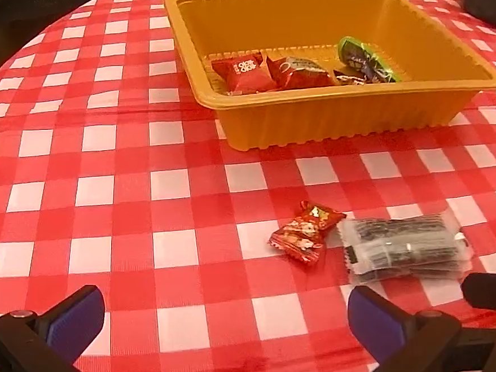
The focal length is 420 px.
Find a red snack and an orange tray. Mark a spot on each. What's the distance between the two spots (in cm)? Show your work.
Red snack: at (292, 71), depth ≈ 34.8 cm
Orange tray: at (210, 36), depth ≈ 42.3 cm
Offset across the image ≈ 9.5 cm
Depth offset = 42.3 − 34.8 = 7.5 cm
Straight-line distance = √(offset across the image² + depth offset²) = √(9.5² + 7.5²) = 12.1 cm
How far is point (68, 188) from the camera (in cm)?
29.9
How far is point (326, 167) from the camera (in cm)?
31.9
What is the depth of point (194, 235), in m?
0.274
